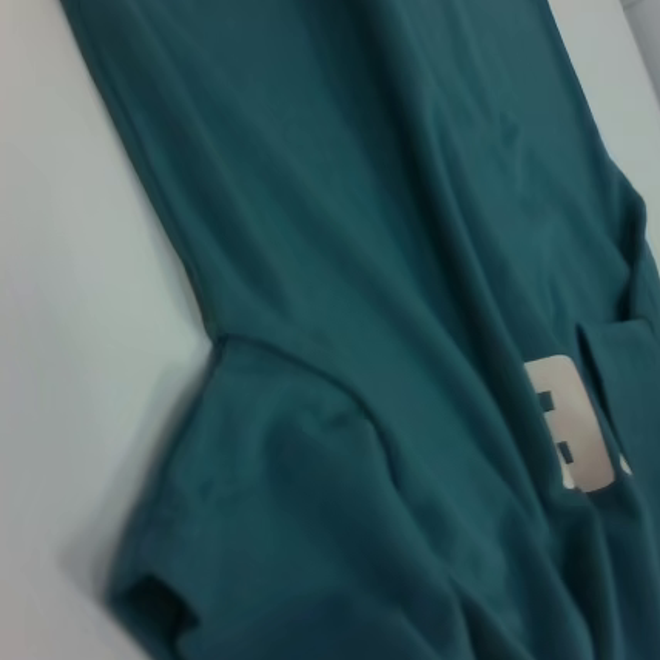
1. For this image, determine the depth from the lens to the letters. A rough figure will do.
361 mm
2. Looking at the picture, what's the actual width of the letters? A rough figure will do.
20 mm
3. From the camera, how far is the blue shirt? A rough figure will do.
318 mm
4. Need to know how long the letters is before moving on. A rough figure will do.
54 mm
